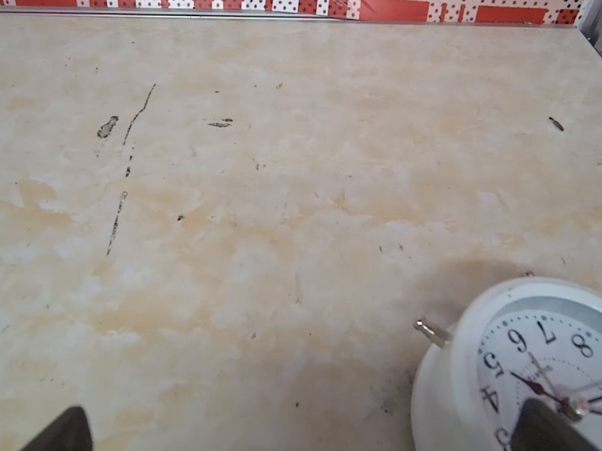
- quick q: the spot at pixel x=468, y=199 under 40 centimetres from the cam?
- Yep
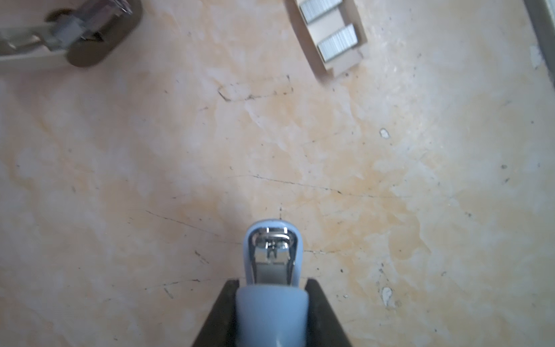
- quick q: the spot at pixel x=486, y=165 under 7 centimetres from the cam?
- Nope
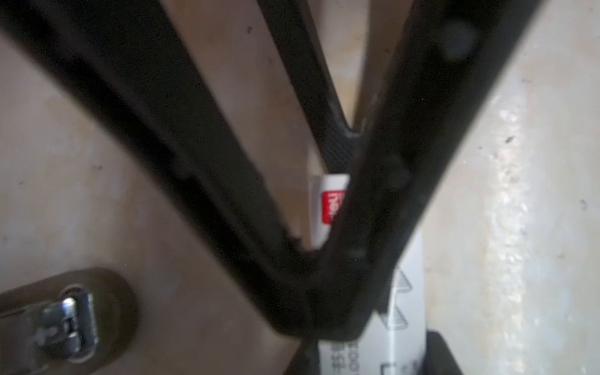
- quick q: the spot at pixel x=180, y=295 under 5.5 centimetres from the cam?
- Nope
